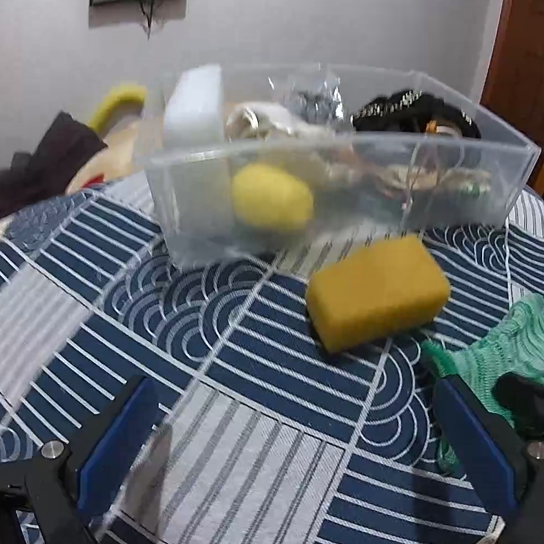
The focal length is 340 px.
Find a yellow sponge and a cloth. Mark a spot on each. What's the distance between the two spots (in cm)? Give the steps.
Yellow sponge: at (389, 288), depth ≈ 15.0 cm
Cloth: at (533, 343), depth ≈ 14.3 cm
Gap in the image plane ≈ 8.6 cm
Depth gap = 15.0 - 14.3 = 0.7 cm
Distance = sqrt(gap in the image plane^2 + depth gap^2) = sqrt(8.6^2 + 0.7^2) = 8.6 cm
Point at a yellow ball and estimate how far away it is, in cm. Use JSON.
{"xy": [269, 199], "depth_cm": 16.4}
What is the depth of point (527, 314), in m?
0.154
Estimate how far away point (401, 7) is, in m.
1.294
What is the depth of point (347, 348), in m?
0.162
